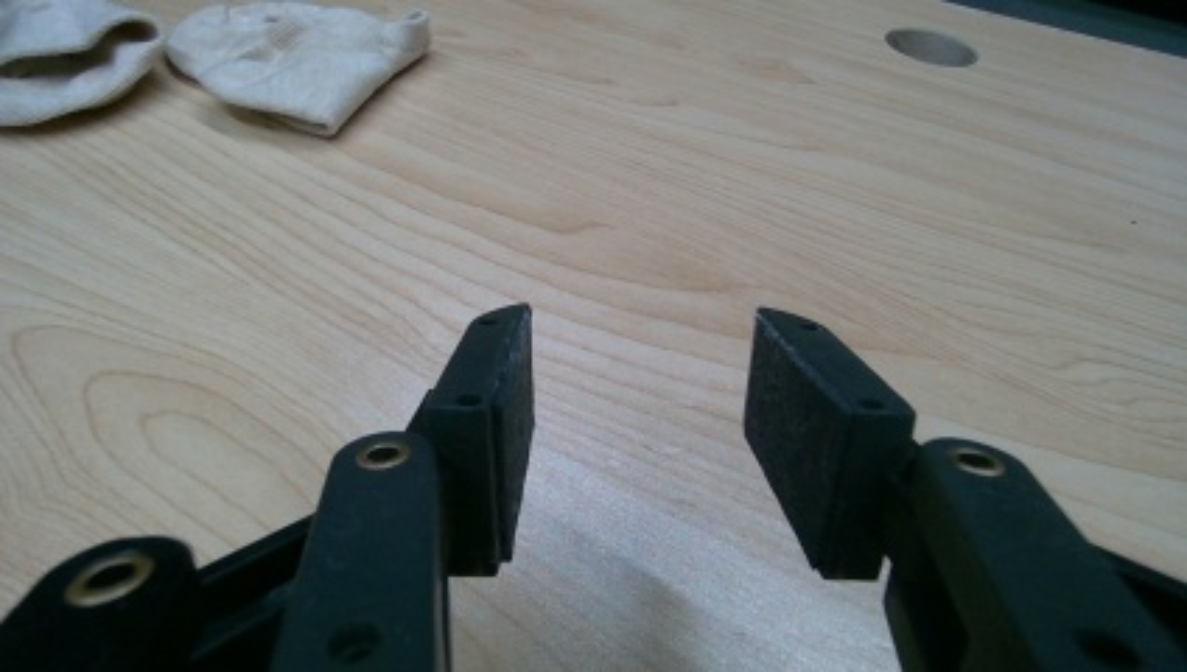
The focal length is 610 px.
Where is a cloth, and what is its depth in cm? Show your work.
Location: (289, 60)
Edge pixels: (170, 58), (393, 75)
Apparent size = √((393 − 170)² + (75 − 58)²) = 224 px
Real size ≈ 9.6 cm
Depth = focal length × real size ÷ apparent size = 610 × 9.6 ÷ 224 = 26.1 cm
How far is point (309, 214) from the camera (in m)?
0.200
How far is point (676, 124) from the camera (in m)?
0.256
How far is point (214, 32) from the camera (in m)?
0.259
